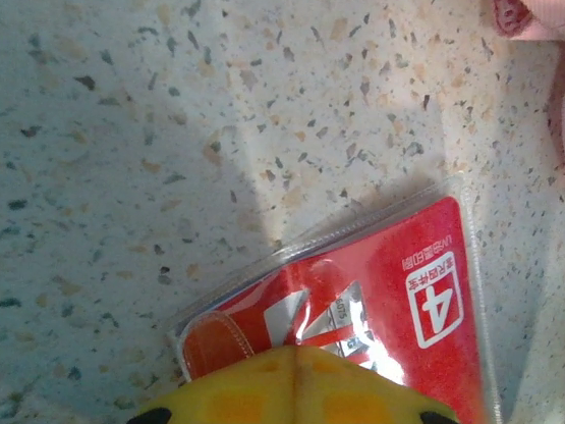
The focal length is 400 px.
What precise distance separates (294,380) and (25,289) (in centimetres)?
4.8

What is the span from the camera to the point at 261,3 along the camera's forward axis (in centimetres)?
7.3

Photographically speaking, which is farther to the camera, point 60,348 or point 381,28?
point 381,28

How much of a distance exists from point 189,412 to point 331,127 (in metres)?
0.061

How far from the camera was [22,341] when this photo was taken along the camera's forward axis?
2.53 inches

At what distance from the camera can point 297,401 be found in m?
0.065

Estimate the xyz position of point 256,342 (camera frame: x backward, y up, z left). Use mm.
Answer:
(-84, -28, 6)

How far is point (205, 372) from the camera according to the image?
8.0 centimetres

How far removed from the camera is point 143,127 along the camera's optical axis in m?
0.067

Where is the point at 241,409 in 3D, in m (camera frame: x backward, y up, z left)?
(-0.063, -0.032, 0.007)

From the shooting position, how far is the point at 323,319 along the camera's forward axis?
3.54 inches

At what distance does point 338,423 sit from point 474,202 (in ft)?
0.274

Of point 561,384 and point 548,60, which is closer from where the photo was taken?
point 548,60

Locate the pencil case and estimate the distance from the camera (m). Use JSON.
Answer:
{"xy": [380, 296], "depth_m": 0.098}

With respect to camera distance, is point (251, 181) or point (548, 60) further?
point (548, 60)

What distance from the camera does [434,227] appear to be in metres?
0.103

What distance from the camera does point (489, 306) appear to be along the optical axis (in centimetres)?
13.3
